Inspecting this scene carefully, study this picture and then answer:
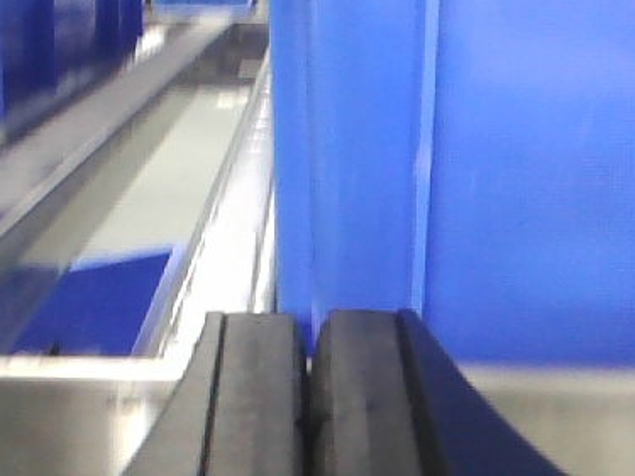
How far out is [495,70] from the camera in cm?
20.1

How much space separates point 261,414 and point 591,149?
145 mm

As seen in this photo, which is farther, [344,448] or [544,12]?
[544,12]

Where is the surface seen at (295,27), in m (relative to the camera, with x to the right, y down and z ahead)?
(-0.005, -0.052, 0.202)

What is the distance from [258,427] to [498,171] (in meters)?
0.14

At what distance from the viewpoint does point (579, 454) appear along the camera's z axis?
215 mm

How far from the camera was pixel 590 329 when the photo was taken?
0.740 ft

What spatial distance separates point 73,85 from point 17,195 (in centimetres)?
23.9

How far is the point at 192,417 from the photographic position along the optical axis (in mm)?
91

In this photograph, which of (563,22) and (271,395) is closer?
(271,395)

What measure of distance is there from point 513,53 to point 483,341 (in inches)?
3.08

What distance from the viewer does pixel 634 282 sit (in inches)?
8.69

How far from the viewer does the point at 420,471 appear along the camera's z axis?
0.08 metres

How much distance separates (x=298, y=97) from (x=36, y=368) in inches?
3.60

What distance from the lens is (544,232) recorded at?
217mm

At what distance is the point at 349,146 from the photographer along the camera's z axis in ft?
0.70

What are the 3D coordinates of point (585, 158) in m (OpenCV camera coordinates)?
(0.067, -0.020, 0.209)

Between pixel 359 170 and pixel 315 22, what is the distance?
0.04m

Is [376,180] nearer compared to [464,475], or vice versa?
[464,475]

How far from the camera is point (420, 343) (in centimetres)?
10.3

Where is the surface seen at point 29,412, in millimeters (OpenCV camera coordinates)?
(-68, 41, 204)
